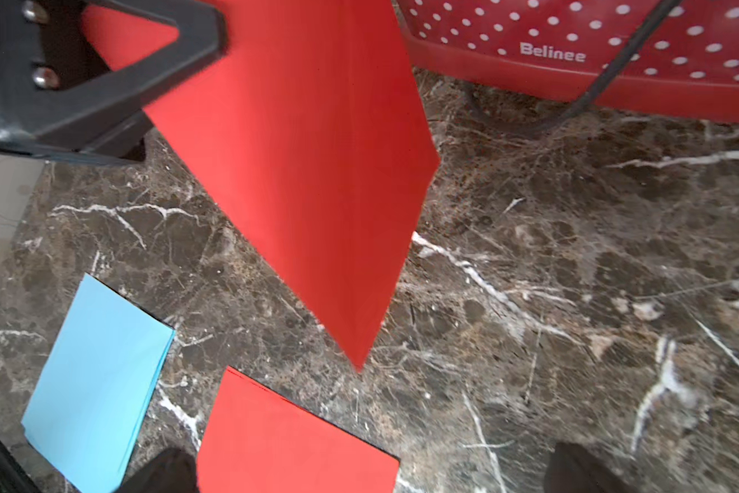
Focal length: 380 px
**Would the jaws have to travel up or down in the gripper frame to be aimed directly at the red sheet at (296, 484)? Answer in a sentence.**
For pointing at the red sheet at (296, 484), the required vertical shift in the gripper frame is down.

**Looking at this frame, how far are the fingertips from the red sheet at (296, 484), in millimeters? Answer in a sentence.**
The separation between the fingertips and the red sheet at (296, 484) measures 266 mm.

